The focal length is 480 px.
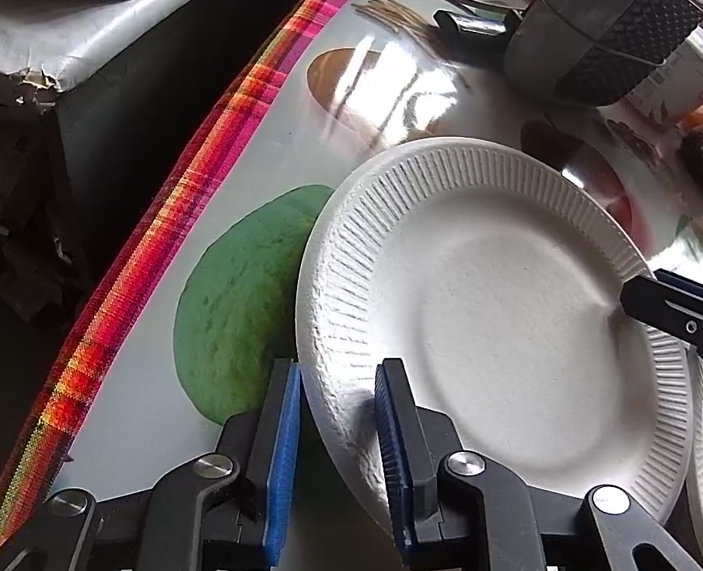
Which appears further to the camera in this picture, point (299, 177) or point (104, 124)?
point (104, 124)

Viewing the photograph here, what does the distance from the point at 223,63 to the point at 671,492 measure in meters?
0.43

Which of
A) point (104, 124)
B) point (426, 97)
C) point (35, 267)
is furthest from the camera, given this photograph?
point (35, 267)

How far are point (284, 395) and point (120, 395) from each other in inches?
1.94

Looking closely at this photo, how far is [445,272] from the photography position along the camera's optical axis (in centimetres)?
16.7

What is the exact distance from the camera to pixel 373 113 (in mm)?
197

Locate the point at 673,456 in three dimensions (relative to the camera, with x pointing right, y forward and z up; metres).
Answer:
(0.127, 0.150, -0.070)

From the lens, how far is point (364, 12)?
0.24 m

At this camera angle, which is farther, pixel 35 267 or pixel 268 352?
pixel 35 267

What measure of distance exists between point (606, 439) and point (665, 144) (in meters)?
0.29

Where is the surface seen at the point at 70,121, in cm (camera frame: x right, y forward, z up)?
(-15.5, 22.0, 8.9)

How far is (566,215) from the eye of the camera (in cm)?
19.4

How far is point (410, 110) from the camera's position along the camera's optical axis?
207mm

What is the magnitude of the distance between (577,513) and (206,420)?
0.305 ft

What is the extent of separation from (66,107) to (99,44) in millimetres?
48

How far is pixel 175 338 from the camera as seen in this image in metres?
0.13

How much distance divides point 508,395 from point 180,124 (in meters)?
0.34

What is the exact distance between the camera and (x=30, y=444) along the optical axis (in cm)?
10.2

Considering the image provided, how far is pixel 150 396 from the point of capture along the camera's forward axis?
119 mm

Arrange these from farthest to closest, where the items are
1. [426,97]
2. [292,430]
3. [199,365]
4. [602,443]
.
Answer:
[426,97]
[602,443]
[199,365]
[292,430]

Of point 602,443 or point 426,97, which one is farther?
point 426,97

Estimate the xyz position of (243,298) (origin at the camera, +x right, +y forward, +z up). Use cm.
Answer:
(-3.2, 14.0, -0.4)

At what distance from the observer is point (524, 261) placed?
7.19 inches
